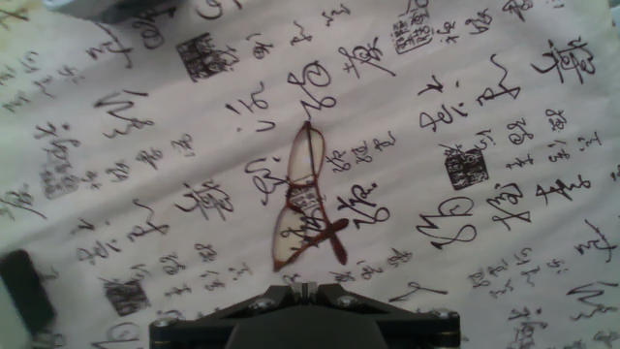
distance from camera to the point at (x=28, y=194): 36.6 centimeters
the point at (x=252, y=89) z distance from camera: 35.0 centimeters
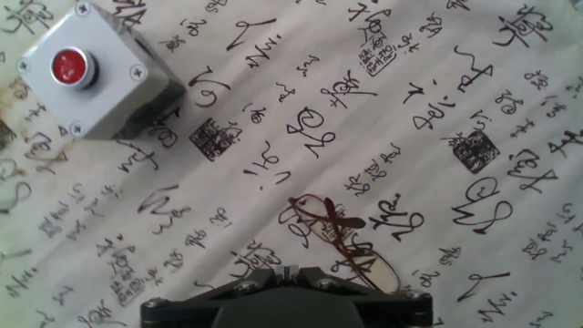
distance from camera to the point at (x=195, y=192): 37.3 centimeters
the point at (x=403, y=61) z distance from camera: 35.8 centimeters
